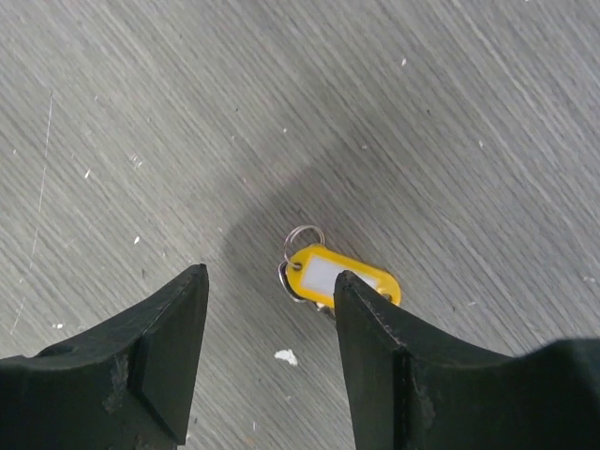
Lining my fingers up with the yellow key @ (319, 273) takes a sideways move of 2.0 centimetres to the right.
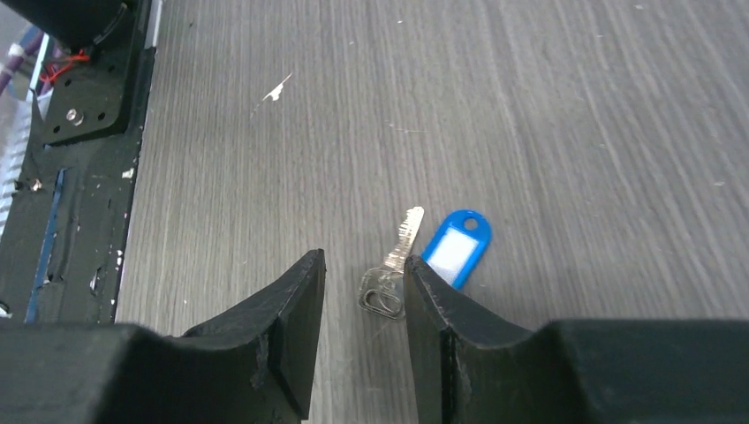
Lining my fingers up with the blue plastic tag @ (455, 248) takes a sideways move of 4.0 centimetres to the right.
